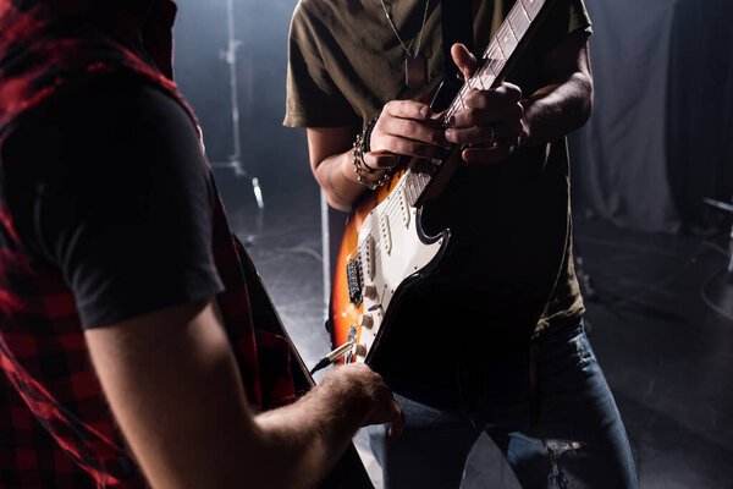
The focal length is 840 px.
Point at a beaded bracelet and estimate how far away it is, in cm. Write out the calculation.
Location: (361, 161)
Opposite edges: (354, 141), (378, 187)
Size in the image = √((378 − 354)² + (187 − 141)²) = 52 px
Real size ≈ 7.3 cm
Distance = focal length × real size ÷ size in the image = 840 × 7.3 ÷ 52 = 117.9 cm
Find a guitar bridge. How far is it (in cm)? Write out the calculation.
Location: (354, 280)
Opposite edges: (354, 257), (357, 306)
Size in the image = √((357 − 354)² + (306 − 257)²) = 49 px
Real size ≈ 7.2 cm
Distance = focal length × real size ÷ size in the image = 840 × 7.2 ÷ 49 = 123.4 cm
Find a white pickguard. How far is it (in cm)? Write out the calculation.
Location: (389, 259)
Opposite edges: (362, 360), (403, 176)
Size in the image = √((403 − 362)² + (360 − 176)²) = 189 px
Real size ≈ 25.7 cm
Distance = focal length × real size ÷ size in the image = 840 × 25.7 ÷ 189 = 114.2 cm
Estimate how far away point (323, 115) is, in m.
1.278
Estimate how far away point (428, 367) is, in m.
1.103
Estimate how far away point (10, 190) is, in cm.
63.3
